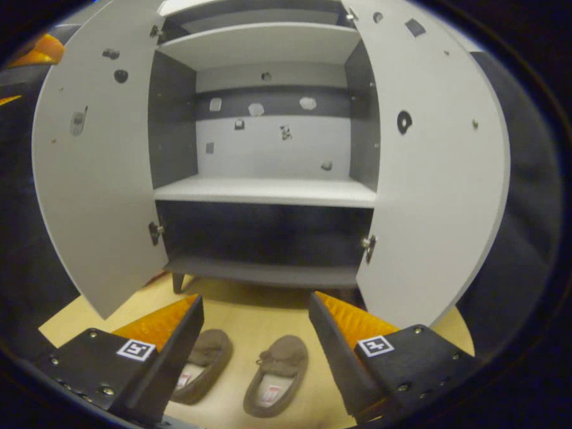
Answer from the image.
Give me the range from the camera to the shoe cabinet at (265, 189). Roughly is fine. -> ~421 mm
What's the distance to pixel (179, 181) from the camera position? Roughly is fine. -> ~506 mm
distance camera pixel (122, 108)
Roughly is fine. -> ~243 mm
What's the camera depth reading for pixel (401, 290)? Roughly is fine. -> ~234 mm
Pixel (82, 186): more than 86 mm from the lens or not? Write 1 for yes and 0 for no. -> 1
